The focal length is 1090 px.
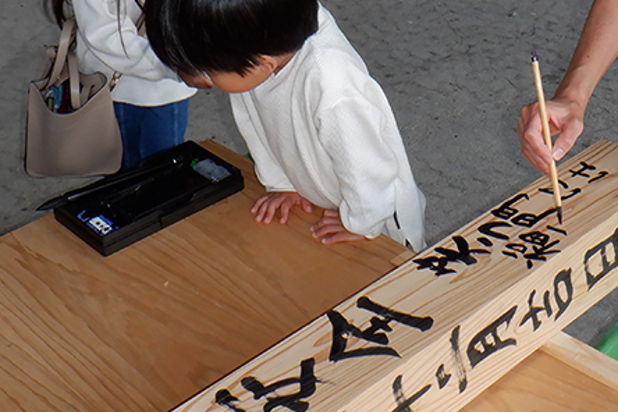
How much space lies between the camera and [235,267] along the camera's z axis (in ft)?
4.98

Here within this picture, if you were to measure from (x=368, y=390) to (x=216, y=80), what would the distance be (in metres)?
0.64

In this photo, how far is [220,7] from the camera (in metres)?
1.51

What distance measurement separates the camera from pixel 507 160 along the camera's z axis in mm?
2953

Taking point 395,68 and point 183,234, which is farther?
point 395,68

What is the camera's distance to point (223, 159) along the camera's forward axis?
1734 millimetres

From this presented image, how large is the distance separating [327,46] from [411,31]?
2012mm

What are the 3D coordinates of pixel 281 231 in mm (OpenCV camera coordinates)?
(-37, 36, 1577)

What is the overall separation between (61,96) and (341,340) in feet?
3.94

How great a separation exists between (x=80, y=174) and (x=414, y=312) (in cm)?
121

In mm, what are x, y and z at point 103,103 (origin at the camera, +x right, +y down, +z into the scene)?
(-395, -200, 2147)

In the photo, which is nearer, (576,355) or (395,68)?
(576,355)

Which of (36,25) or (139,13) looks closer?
(139,13)

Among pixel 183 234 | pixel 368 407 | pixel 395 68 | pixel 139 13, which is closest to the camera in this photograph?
pixel 368 407

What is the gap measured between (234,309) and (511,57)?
2182 mm

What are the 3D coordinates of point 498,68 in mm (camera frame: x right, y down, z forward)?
(593, -427, 3350)

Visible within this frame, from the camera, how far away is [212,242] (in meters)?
1.57

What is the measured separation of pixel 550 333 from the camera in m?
1.30

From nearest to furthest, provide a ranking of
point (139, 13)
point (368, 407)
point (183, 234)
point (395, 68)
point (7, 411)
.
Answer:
1. point (368, 407)
2. point (7, 411)
3. point (183, 234)
4. point (139, 13)
5. point (395, 68)

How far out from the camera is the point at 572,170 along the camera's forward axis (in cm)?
143

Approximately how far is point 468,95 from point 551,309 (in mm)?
2009

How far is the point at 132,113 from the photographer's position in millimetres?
2400

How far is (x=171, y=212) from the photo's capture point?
63.4 inches
